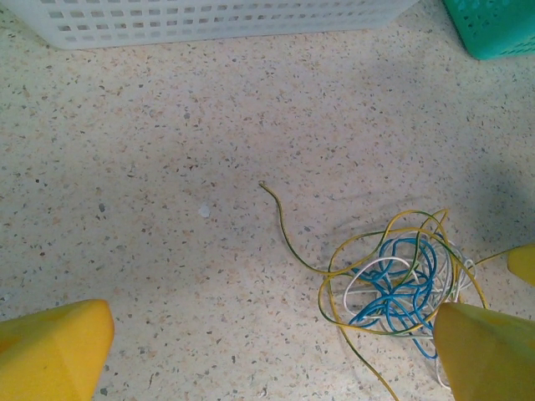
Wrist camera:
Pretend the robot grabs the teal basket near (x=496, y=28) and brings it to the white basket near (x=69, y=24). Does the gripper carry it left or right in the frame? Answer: left
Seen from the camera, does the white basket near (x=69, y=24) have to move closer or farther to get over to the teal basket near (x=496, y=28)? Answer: farther
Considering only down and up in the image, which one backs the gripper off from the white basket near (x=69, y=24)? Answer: down
